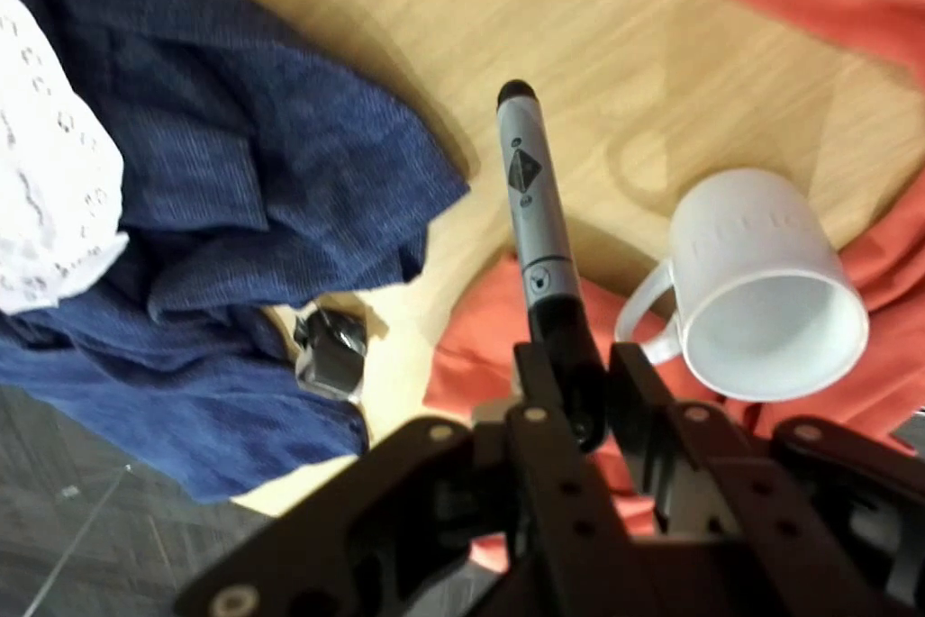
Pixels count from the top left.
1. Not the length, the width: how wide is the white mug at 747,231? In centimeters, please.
about 11.8 centimeters
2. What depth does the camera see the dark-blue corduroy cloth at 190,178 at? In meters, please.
about 0.438 meters
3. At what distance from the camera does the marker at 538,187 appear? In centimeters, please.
about 21.5 centimeters
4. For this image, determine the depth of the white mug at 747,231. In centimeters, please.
about 35.0 centimeters
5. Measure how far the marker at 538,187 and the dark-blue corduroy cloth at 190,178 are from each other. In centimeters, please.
about 30.5 centimeters
